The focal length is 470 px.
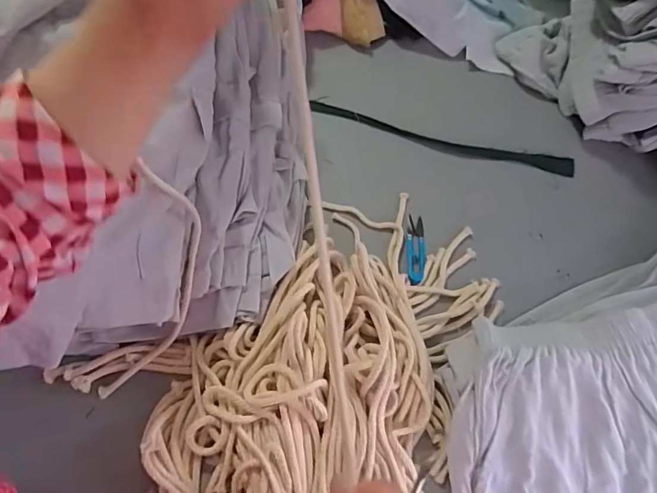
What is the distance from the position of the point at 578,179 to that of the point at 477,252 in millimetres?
209

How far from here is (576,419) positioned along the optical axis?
46.7 centimetres

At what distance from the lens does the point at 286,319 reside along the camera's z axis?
49.4 centimetres

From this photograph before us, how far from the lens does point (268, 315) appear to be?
0.496 m

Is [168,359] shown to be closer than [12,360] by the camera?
No

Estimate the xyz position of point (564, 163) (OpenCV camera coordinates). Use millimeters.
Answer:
(344, -121, 683)

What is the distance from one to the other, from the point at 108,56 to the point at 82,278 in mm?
191

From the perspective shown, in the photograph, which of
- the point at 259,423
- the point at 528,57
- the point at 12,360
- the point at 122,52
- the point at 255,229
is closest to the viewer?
the point at 122,52

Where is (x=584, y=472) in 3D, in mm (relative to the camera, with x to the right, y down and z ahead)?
(251, 221, 458)

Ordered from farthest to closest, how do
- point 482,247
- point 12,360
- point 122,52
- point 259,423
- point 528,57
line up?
point 528,57
point 482,247
point 259,423
point 12,360
point 122,52

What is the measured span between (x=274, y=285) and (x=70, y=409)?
241 millimetres

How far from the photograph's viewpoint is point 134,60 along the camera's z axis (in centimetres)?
24.4

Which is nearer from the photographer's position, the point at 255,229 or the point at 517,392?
the point at 517,392

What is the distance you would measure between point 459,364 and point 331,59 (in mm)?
506

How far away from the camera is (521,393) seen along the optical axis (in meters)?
0.463

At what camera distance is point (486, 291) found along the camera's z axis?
0.572 metres

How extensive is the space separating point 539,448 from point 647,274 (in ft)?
0.889

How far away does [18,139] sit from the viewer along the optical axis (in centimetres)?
23.5

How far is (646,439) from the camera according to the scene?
472mm

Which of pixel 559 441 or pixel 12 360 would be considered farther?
pixel 559 441

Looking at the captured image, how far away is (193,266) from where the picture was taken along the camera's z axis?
47.4 cm

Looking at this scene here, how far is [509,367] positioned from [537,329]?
8.0 cm

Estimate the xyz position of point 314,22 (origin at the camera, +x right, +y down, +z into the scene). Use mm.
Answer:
(-22, -355, 744)
